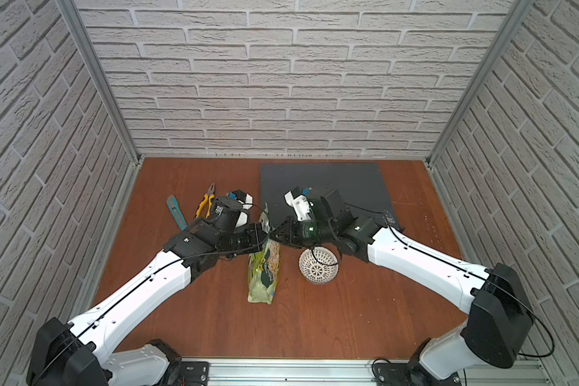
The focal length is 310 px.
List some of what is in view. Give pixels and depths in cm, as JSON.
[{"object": "teal utility knife", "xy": [175, 207], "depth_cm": 106.5}]
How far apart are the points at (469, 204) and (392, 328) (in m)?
0.513
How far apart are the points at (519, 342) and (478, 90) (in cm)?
81.0
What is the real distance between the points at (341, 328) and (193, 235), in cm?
50.2
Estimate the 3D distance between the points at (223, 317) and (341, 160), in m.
0.727
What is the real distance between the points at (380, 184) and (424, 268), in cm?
67.4
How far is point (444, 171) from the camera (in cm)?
121.4
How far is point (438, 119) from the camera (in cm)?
113.0
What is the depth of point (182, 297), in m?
0.871
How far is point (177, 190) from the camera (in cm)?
113.4
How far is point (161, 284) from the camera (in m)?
0.494
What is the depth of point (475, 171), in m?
1.026
